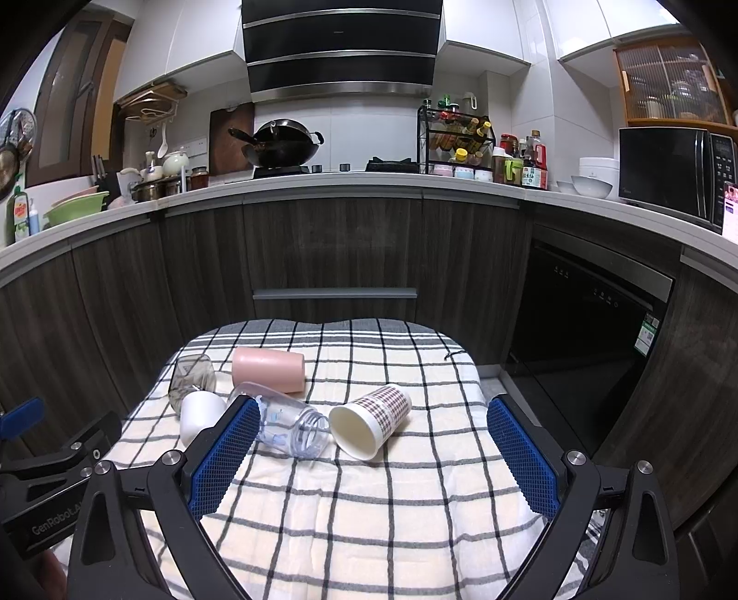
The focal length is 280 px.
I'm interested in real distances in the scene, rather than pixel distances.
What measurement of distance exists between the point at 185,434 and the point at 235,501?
0.096m

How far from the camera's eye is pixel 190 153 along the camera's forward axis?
114.0 centimetres

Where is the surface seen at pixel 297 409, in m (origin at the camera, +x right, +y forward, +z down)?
(-0.085, 0.298, 0.102)

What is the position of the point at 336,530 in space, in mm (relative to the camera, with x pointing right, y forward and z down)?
(-37, 221, 210)

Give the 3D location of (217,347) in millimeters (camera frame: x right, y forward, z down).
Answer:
(-326, 526, 63)

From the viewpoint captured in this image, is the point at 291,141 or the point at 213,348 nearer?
the point at 213,348

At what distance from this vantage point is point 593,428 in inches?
21.09

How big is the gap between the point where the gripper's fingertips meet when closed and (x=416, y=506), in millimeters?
206

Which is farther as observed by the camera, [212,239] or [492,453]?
[212,239]

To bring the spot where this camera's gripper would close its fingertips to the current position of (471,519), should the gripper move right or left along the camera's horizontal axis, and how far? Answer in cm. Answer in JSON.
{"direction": "right", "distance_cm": 10.0}

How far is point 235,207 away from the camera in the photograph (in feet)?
2.687

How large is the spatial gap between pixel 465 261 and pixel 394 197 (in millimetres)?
327

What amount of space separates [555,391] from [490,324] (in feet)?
1.249

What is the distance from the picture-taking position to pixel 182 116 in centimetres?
101.4

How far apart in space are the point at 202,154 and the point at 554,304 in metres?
1.765

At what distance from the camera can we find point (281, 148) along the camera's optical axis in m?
0.899

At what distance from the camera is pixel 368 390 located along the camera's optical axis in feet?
1.413

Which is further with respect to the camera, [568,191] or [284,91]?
[284,91]

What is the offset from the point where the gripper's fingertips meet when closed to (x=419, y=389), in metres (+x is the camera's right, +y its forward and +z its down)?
(0.070, 0.302, 0.077)

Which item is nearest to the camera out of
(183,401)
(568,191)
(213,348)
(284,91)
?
(183,401)

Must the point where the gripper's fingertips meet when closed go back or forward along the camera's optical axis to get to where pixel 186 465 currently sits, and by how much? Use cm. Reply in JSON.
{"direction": "back", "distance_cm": 6.8}

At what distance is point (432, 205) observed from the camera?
33.50 inches

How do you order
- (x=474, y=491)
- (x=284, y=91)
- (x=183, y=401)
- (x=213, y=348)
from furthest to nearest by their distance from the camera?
(x=284, y=91) > (x=213, y=348) > (x=183, y=401) > (x=474, y=491)

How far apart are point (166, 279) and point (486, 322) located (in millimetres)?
1272

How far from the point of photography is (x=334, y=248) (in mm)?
905

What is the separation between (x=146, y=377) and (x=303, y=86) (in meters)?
1.418

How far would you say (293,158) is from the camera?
0.970 m
